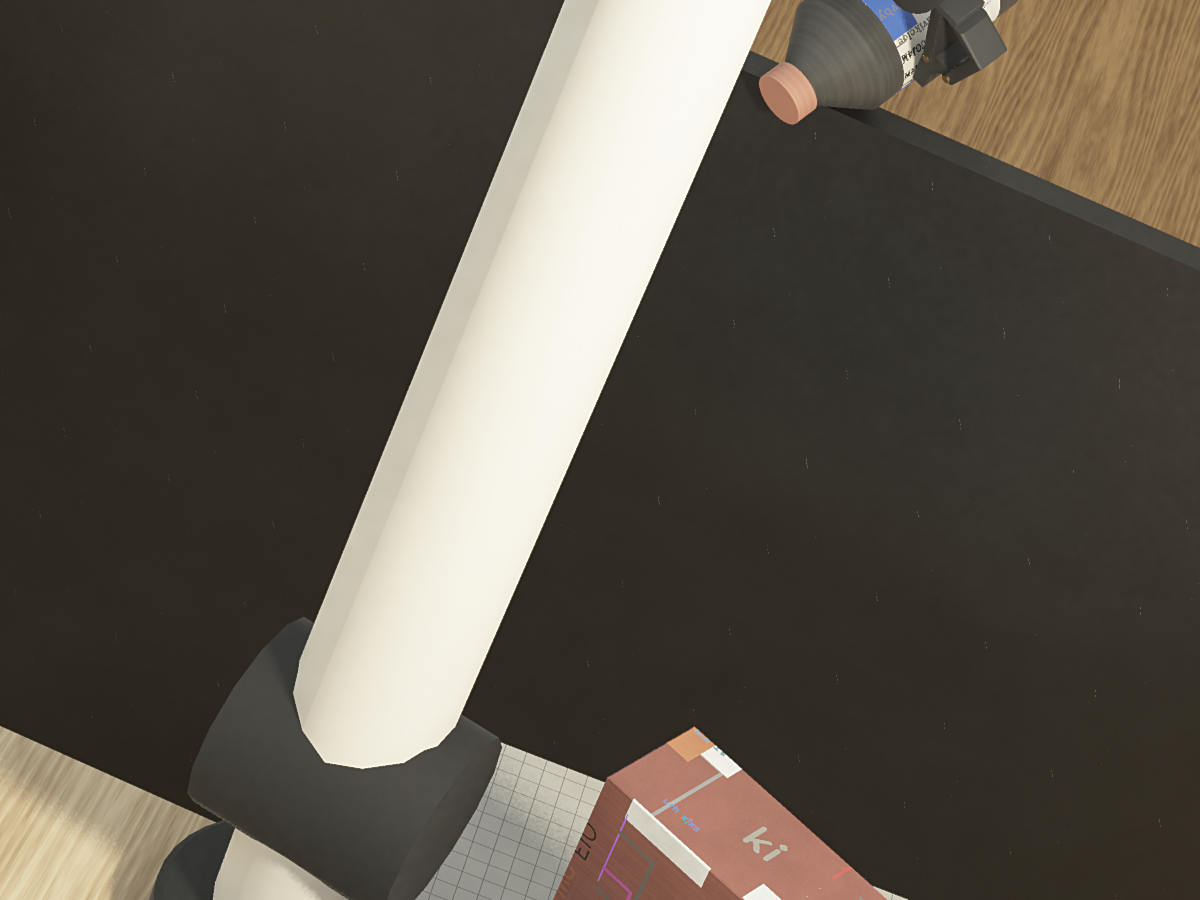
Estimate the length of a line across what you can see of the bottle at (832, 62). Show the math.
True size ≈ 7.1 cm
Opposite edges: (781, 62), (918, 62)
Apparent size = 918 - 781 = 137 px
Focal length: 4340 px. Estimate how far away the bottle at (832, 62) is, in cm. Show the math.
Distance = focal length · true size / apparent size = 4340 · 7.1 / 137 = 224.9 cm
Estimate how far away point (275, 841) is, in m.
2.054
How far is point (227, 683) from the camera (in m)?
2.623
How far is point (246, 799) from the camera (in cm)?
204.4
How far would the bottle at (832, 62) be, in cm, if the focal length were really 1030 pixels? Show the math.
Distance = focal length · true size / apparent size = 1030 · 7.1 / 137 = 53.4 cm
